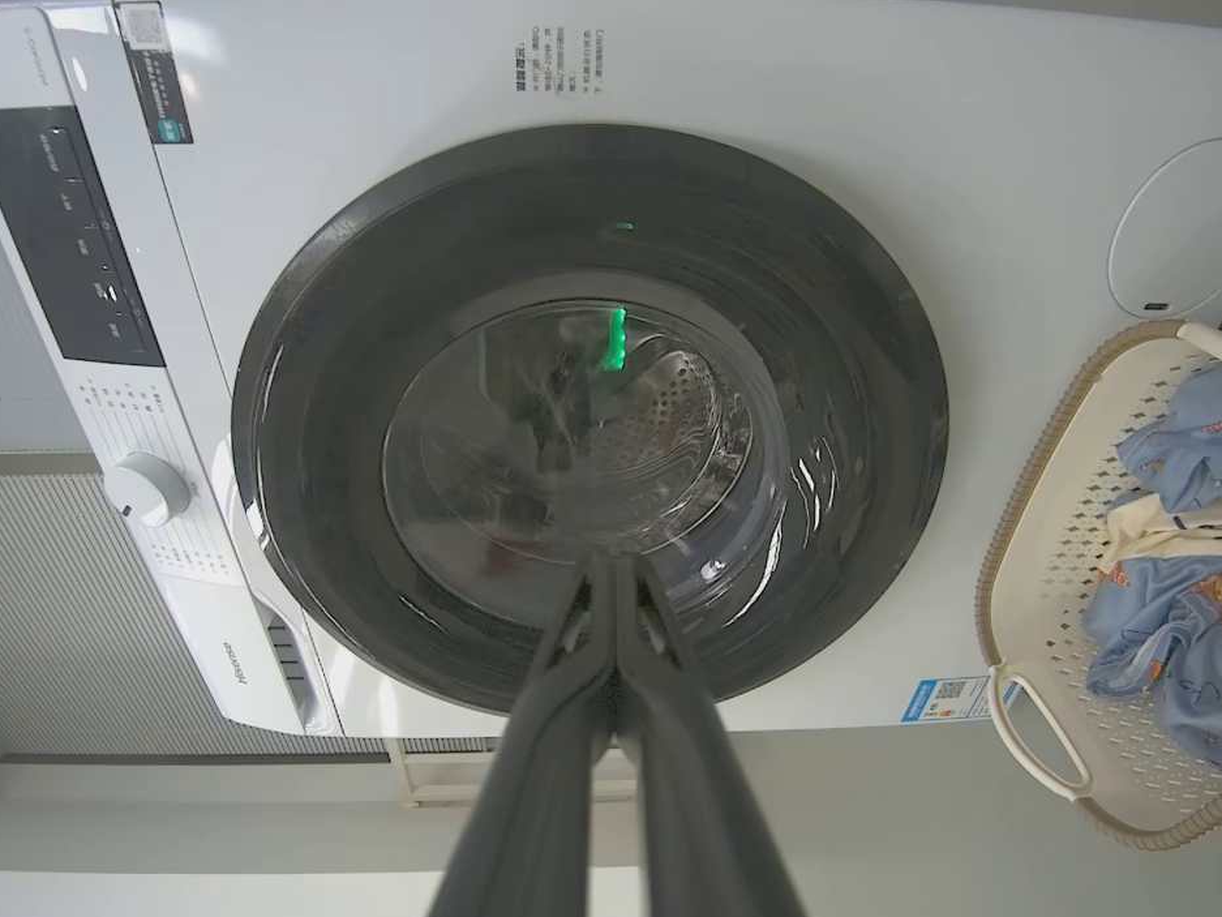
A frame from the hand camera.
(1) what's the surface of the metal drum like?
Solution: Dotted with small round holes
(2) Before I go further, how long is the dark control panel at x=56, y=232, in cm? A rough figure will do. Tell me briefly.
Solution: Estimated 15 cm.
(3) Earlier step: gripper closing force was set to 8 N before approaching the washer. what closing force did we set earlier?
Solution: The gripper closing force was set to 8 N.
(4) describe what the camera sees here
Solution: A gripper points at the closed round door of a white front-load washing machine, with a basket of clothes off to the right, all seen sideways.
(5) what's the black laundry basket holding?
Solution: It's cream, not black; it holds clothes.
